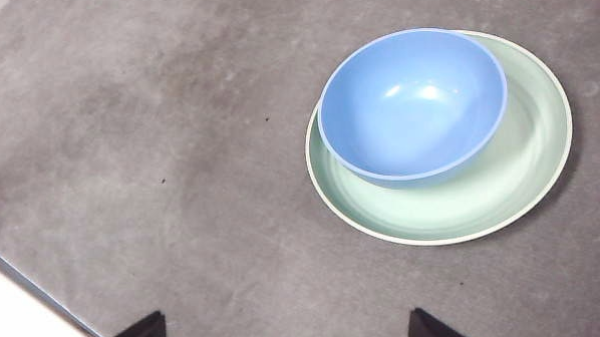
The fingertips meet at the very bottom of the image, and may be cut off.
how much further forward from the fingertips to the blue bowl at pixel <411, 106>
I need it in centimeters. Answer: Around 30 cm forward.
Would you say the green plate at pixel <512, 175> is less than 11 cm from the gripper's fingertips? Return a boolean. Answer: false
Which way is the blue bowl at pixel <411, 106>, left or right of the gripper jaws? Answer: Right, I think.
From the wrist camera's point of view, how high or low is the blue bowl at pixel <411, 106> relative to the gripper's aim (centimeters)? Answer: Move 2 cm up.
